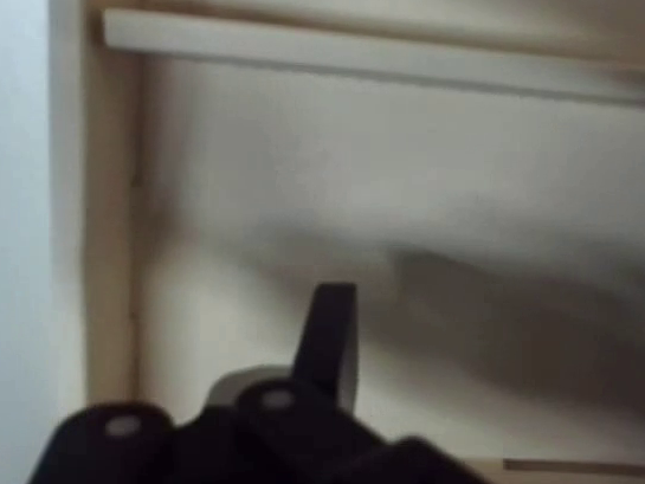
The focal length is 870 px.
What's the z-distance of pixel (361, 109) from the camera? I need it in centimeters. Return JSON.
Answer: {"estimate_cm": 17.2}
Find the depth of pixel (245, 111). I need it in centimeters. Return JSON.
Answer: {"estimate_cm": 17.5}
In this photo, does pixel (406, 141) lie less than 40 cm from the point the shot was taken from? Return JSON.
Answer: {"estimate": true}
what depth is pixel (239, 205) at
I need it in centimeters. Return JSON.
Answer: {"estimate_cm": 18.0}
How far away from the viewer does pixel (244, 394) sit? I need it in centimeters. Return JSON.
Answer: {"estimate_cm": 11.9}
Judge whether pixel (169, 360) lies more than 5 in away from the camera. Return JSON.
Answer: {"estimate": true}
